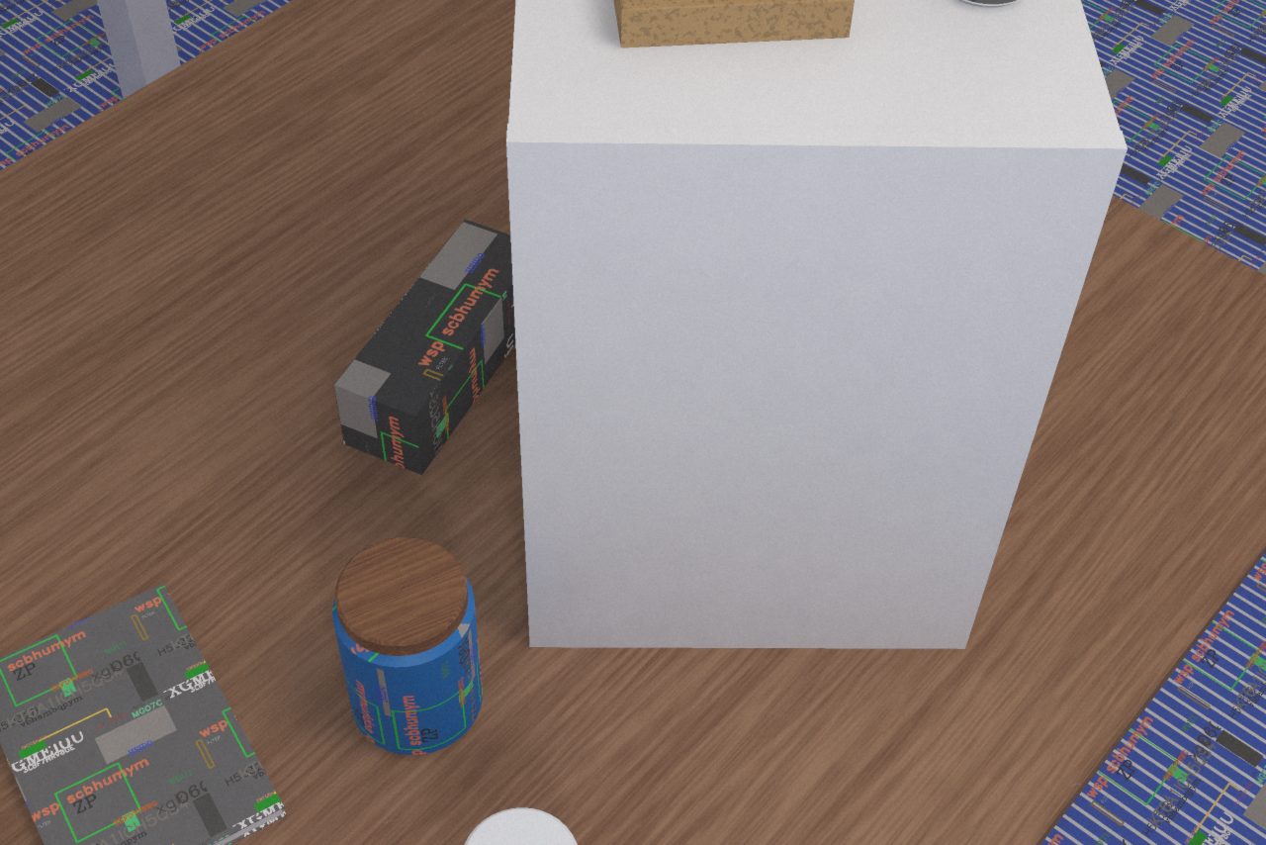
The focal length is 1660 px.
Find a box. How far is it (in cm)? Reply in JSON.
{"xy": [432, 352], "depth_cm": 123.6}
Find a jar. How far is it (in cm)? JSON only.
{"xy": [408, 645], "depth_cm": 99.9}
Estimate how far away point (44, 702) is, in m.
1.10
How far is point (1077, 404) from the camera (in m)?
1.31
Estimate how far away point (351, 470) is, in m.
1.25
